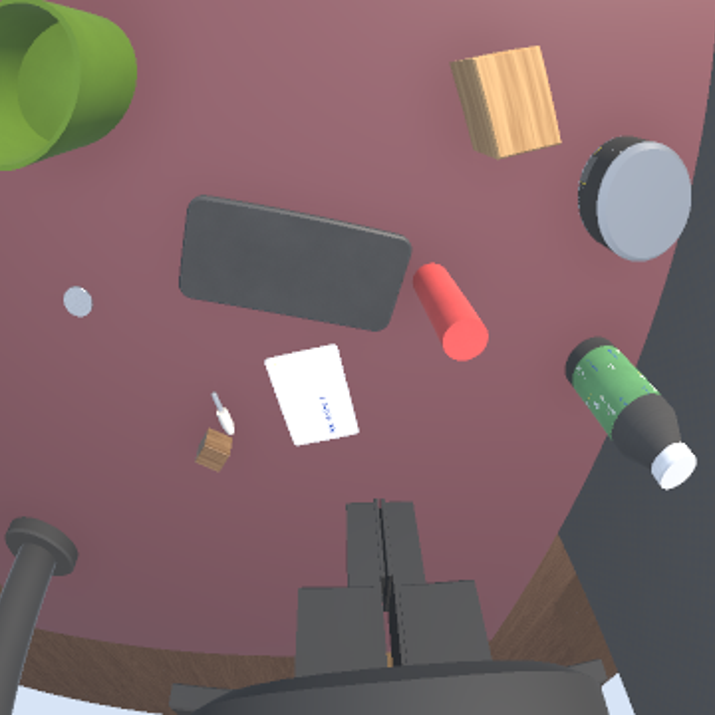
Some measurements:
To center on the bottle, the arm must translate right.
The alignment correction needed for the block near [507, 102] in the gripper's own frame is 80mm to the right and 104mm up.
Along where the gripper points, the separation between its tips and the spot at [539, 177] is 218mm.
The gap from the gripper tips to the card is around 237mm.
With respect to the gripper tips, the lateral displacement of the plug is 99mm to the left.
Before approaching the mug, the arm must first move 201mm to the left and 135mm up.
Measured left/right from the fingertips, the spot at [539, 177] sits 124mm to the right.
